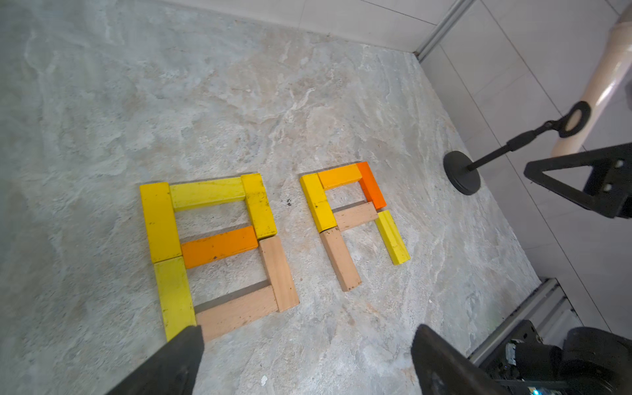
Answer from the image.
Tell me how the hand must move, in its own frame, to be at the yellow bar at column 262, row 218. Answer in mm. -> left by 61; down by 62; forward by 201
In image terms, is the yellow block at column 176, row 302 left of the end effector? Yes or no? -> yes
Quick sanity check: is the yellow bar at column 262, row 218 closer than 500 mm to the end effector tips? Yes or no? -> yes
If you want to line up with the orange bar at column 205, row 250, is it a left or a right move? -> left
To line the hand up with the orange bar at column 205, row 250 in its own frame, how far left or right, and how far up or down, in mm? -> left by 121; down by 73
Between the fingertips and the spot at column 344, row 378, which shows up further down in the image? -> the spot at column 344, row 378
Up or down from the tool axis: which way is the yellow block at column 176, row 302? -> down
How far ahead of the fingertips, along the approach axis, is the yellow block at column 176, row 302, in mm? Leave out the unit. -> 104
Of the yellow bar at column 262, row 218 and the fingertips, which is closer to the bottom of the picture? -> the fingertips
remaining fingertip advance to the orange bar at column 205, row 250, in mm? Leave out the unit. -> 150
